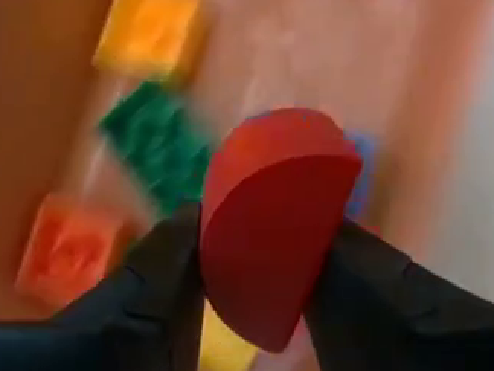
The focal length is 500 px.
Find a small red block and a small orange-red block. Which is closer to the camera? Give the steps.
Small red block: at (285, 164), depth ≈ 7.1 cm
Small orange-red block: at (80, 235), depth ≈ 18.4 cm
Comparison: 7.1 < 18.4
Closer: small red block
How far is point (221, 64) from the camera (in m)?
0.201
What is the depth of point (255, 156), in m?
0.075
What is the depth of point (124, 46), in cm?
18.7
